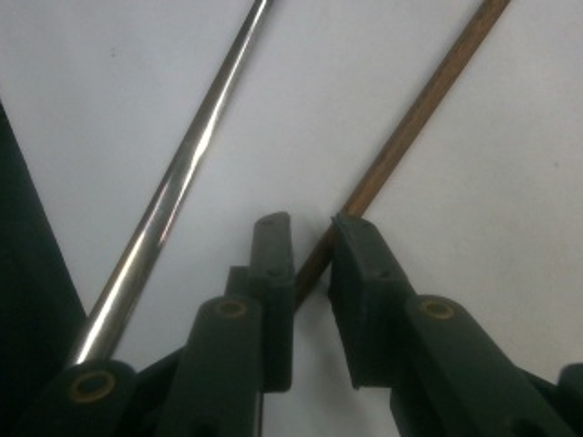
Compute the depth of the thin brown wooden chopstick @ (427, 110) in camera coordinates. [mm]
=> 122mm
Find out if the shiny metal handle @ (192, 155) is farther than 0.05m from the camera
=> Yes
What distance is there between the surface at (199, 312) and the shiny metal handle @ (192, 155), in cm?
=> 6.0cm
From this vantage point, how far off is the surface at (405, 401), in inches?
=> 2.7in
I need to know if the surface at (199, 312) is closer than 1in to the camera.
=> No
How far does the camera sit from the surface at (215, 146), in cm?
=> 11.5cm
